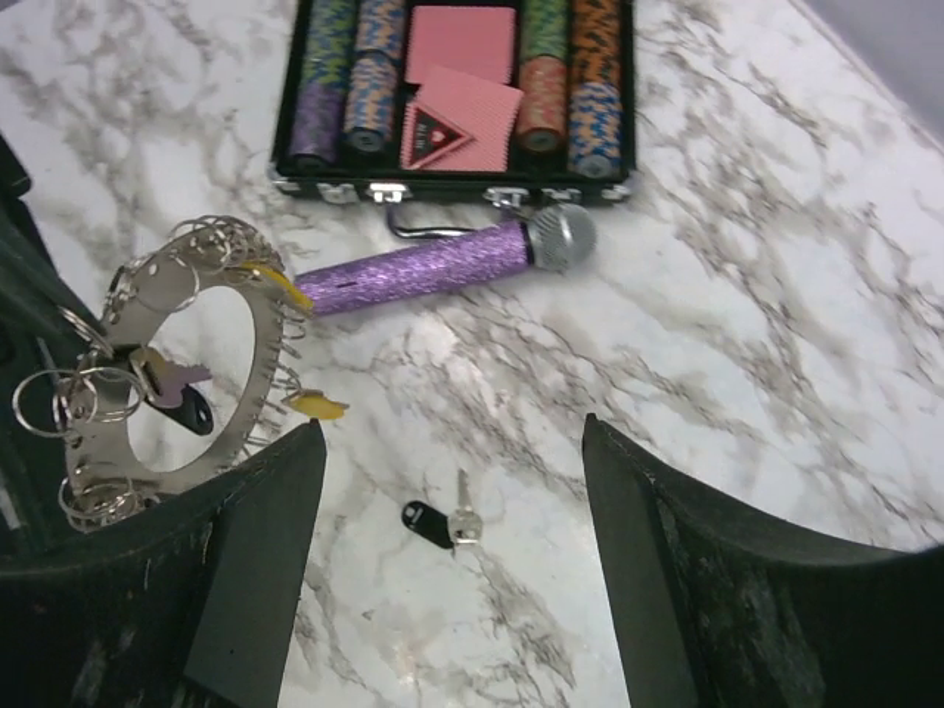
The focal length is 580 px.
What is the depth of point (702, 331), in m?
0.457
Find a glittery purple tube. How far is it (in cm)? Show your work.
Pixel: (450, 264)
Edges: (408, 248), (419, 294)
Size in pixels = sqrt((419 - 408)**2 + (294 - 248)**2) = 47 px
Actual size ~ 3.6 cm
Distance from the camera = focal length * actual size / size in pixels = 580 * 3.6 / 47 = 44.4 cm
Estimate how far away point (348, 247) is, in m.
0.492
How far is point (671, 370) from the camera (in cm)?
45.1
